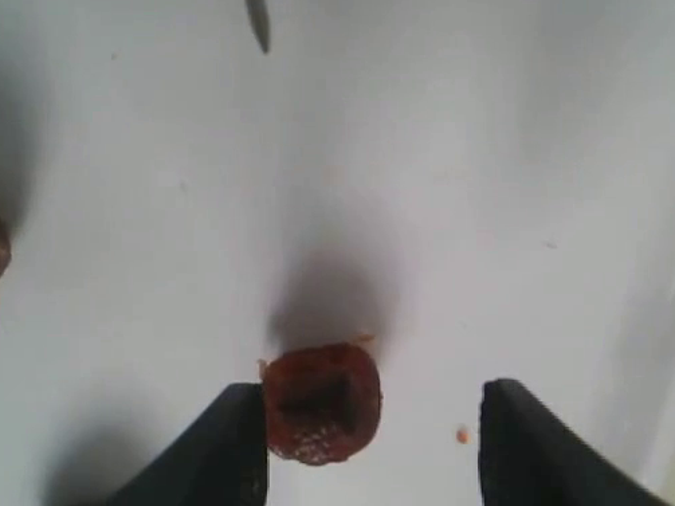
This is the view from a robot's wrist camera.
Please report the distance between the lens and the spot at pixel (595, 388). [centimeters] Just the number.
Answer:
16.1
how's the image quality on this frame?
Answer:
It's fairly soft and low in detail, with blurry shadows on the pale surface.
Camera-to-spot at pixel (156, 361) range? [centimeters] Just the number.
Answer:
14.5
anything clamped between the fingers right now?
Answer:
Nothing looks clamped; the fingers are apart, and though the left one is right by the reddish-brown piece, I can't tell if it's touching.
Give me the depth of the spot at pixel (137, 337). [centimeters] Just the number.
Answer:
14.3
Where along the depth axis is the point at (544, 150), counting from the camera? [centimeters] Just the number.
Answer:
14.4
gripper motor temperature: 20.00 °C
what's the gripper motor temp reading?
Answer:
The gripper motor temperature reads 20.00 °C.
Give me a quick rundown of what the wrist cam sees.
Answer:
A pale, whitish surface fills most of the view, with a reddish-brown chunk near the bottom and small crumbs or specks scattered around. Two dark gripper fingers come in from the bottom edge. Parts of other dark items show at the left and top edges.
